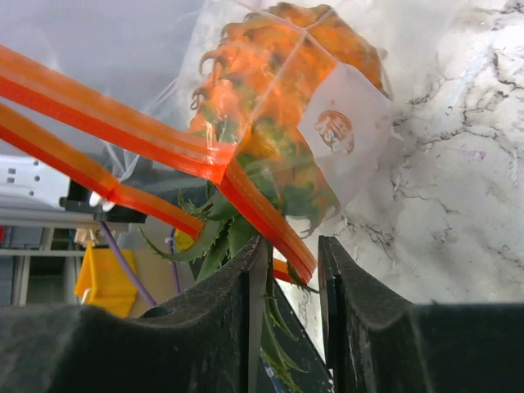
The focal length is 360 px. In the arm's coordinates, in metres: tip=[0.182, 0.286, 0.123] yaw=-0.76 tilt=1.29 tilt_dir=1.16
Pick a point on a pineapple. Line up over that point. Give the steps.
Pineapple: pixel (274, 63)
Going straight down, the gripper lands at: (293, 242)
Offset right in the image ≈ 0.014 m, ignoring height (the point only appears left of the landing spot because of the viewpoint)
Offset up in the image ≈ 0.069 m
Image right, in the arm's axes = (cos(yaw), sin(yaw)) = (cos(-0.76), sin(-0.76)) = (0.725, -0.689)
Image up, in the arm's axes = (-sin(yaw), cos(yaw)) = (0.689, 0.725)
Move = offset right × image right + offset up × image up = 0.014 × (0.725, -0.689) + 0.069 × (0.689, 0.725) = (0.058, 0.040) m
New position = tip + move = (0.182, 0.286) + (0.058, 0.040) = (0.240, 0.326) m
Length of the move = √(0.058² + 0.040²) = 0.070 m
Lined up already (within 0.02 m)? 0.070 ≥ 0.02, so no
